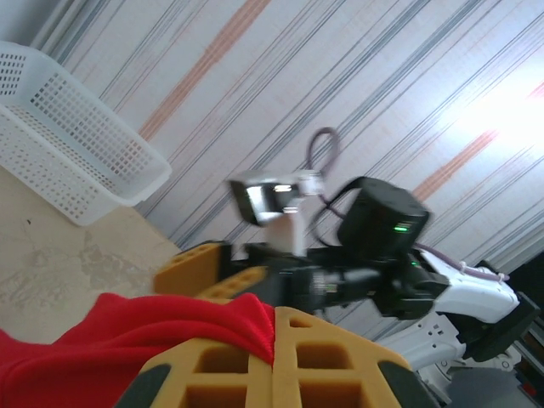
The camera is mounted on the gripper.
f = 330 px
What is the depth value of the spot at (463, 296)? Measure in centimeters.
about 40.2 cm
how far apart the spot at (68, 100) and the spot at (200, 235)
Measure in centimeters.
about 39.5 cm
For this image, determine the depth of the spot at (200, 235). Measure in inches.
about 30.9 in
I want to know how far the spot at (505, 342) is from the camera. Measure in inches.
about 17.9 in
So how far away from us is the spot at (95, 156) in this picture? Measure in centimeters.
about 69.4 cm
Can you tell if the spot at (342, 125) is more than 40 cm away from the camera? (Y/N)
Y
